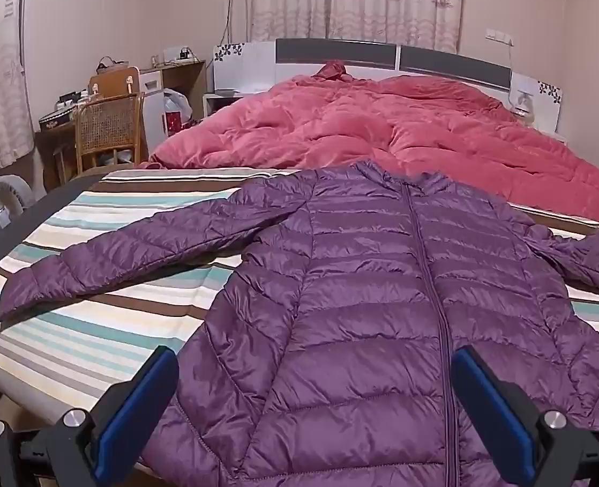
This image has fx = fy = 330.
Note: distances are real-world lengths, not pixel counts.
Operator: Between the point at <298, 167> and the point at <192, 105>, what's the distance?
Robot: Approximately 2.35 m
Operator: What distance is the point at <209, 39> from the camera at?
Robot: Approximately 2.33 m
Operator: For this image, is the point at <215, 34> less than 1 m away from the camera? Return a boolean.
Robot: False
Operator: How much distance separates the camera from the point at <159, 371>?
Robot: Approximately 0.09 m
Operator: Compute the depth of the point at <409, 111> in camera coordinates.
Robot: Approximately 1.25 m
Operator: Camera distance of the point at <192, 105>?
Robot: Approximately 2.65 m
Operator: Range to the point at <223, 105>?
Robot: Approximately 2.41 m
